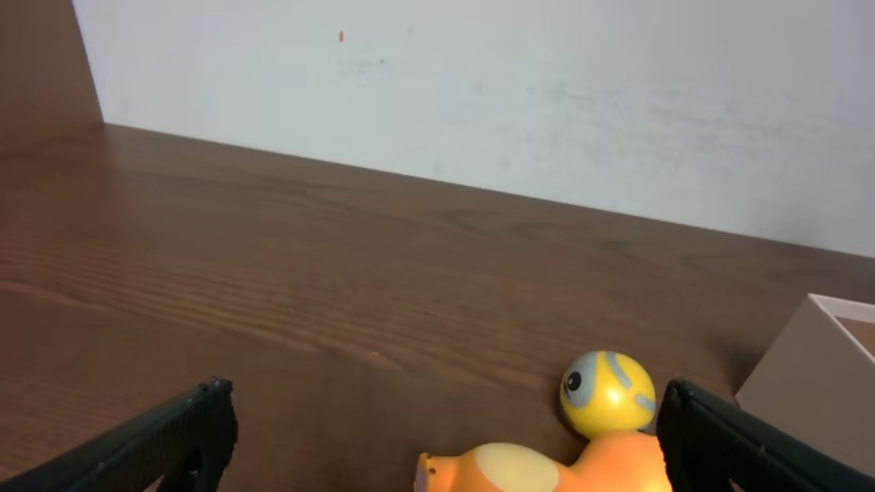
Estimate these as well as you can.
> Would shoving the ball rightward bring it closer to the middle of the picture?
no
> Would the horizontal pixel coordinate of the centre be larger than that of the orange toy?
no
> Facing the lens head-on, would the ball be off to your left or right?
left
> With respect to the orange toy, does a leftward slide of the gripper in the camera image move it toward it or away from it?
away from it
